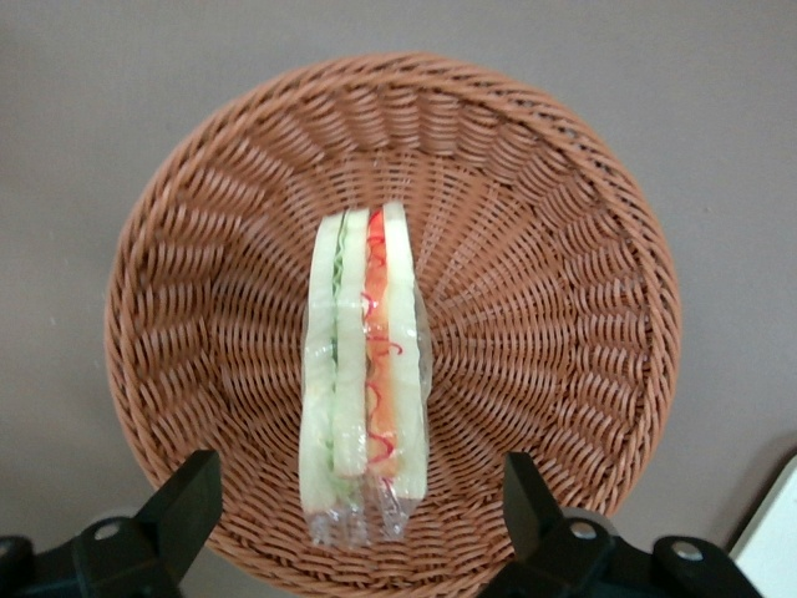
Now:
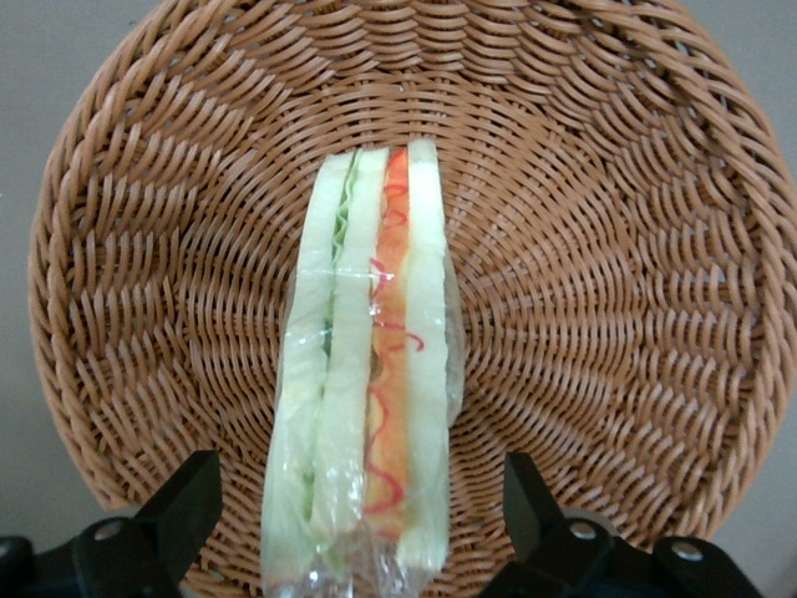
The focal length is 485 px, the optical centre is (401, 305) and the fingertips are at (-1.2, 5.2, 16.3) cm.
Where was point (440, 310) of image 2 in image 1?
[412, 325]
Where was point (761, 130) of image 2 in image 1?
[630, 185]
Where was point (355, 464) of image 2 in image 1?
[360, 428]
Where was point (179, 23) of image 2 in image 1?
[216, 135]
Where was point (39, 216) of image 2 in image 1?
[113, 276]
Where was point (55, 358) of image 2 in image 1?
[125, 383]
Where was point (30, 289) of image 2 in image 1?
[106, 332]
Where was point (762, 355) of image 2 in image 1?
[653, 344]
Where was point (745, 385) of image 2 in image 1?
[645, 366]
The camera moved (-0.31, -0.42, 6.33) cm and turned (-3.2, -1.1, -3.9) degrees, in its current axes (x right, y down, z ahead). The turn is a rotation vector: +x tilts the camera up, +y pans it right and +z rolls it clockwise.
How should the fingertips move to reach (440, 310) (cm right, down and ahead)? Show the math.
Same point in image 1: (412, 325)
Lens distortion: small
Without the rotation = (412, 325) rotated by (3.2, 1.1, 3.9) degrees = (421, 299)
Disparity in x = 421 − 440 = -19 px
Pixels from centre = 421 − 401 = 20 px
Depth = (focal length × move right − pixels from centre × move ahead) ÷ disparity = (485 × (-0.31) − 20 × 6.33) ÷ (-19) = (-150.35 − 126.6) ÷ (-19) = -276.95 ÷ (-19) = 14.6 cm
Right of the camera = (x − centre x) × depth ÷ focal length = (440 − 401) × 14.6 ÷ 485 = 1.2 cm
Down from the camera = (y − centre y) × depth ÷ focal length = (310 − 305) × 14.6 ÷ 485 = 0.2 cm
Offset = (right, down, depth) − fingertips = (1.2, 0.2, 14.6) − (-1.2, 5.2, 16.3) = (2.4, -5.0, -1.7) cm
Between the fingers? no
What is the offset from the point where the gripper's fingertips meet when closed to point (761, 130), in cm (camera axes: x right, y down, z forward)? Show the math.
Same point in image 1: (630, 185)
Lens distortion: small
Without the rotation = (630, 185) rotated by (3.2, 1.1, 3.9) degrees = (654, 171)
Disparity in x = 654 − 761 = -107 px
Pixels from centre = 654 − 401 = 253 px
Depth = (focal length × move right − pixels from centre × move ahead) ÷ disparity = (485 × (-0.31) − 253 × 6.33) ÷ (-107) = (-150.35 − 1601.49) ÷ (-107) = -1751.84 ÷ (-107) = 16.4 cm
Right of the camera ≈ 12.3 cm
Down from the camera ≈ -6.0 cm
Offset = (right, down, depth) − fingertips = (12.3, -6.0, 16.4) − (-1.2, 5.2, 16.3) = (13.5, -11.2, 0.1) cm
Between the fingers? no
